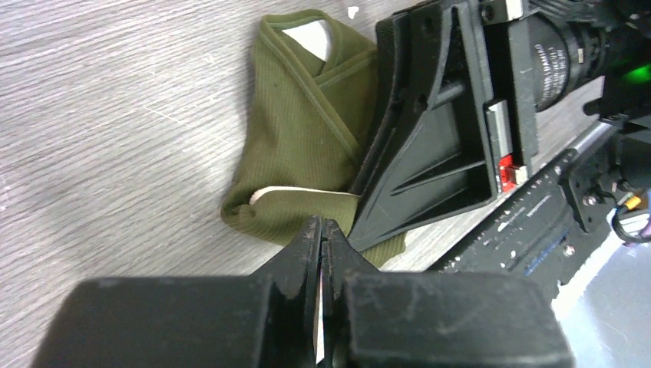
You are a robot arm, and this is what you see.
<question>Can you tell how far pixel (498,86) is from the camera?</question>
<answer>around 15.3 centimetres</answer>
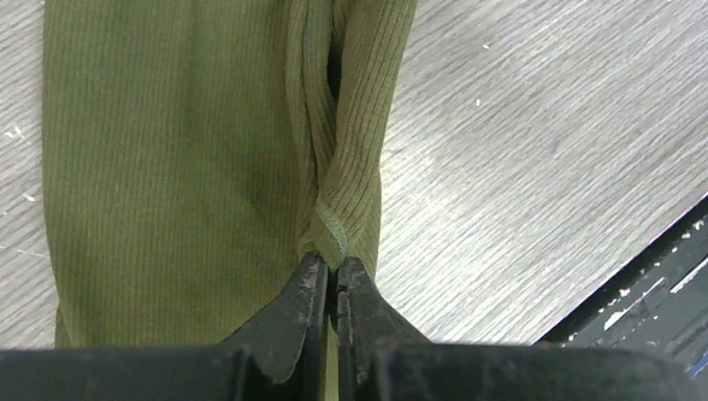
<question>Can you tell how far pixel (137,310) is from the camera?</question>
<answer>around 17.9 centimetres</answer>
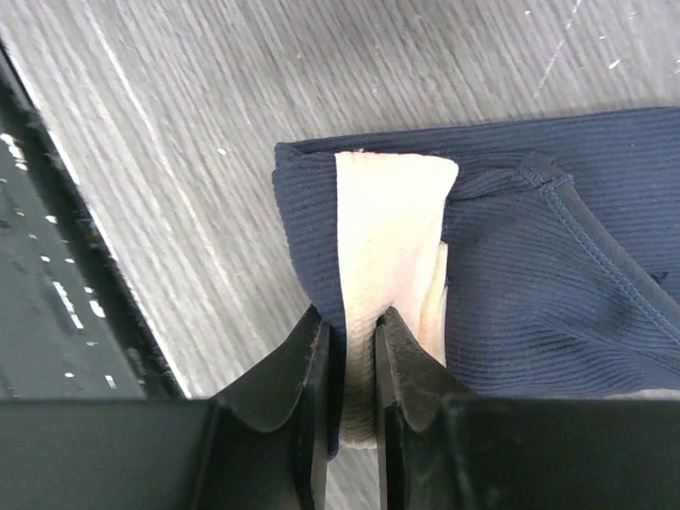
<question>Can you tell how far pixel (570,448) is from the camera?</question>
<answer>around 3.2 centimetres</answer>
